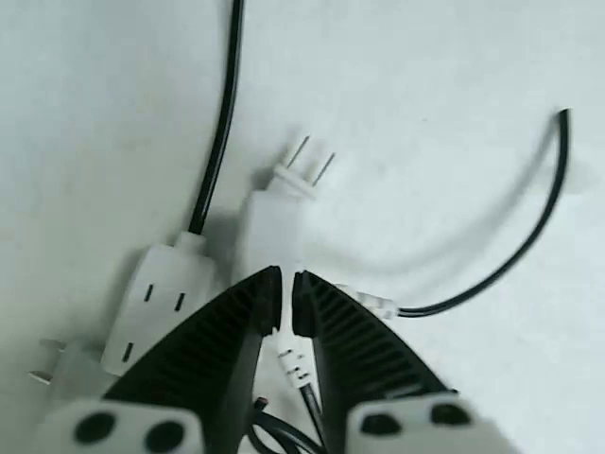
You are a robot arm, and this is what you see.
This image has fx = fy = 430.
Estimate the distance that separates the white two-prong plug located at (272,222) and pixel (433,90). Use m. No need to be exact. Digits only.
0.09

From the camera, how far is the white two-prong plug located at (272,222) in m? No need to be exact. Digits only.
0.17

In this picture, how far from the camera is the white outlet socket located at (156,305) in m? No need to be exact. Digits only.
0.17

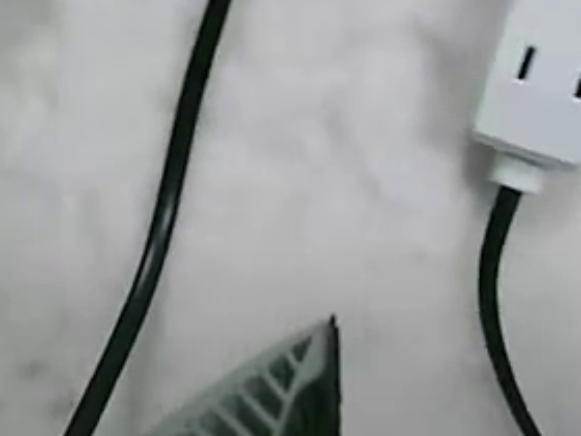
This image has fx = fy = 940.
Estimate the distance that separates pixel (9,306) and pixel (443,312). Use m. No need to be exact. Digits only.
0.10

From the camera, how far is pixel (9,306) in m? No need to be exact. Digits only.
0.22

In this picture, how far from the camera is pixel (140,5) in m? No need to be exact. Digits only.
0.20

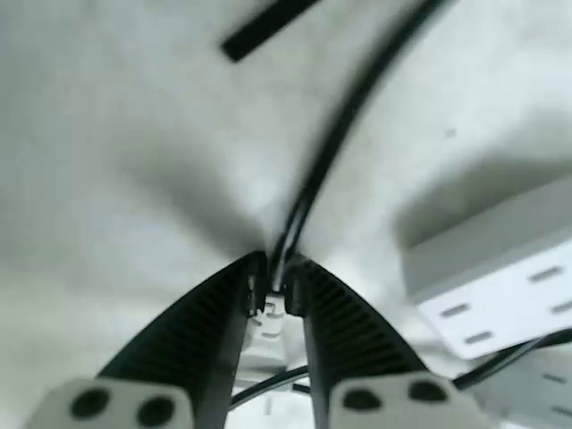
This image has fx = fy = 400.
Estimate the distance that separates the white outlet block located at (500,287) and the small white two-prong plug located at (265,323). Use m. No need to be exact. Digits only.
0.07

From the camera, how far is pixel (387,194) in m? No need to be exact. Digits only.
0.10

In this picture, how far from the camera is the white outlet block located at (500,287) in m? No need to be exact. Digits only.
0.10

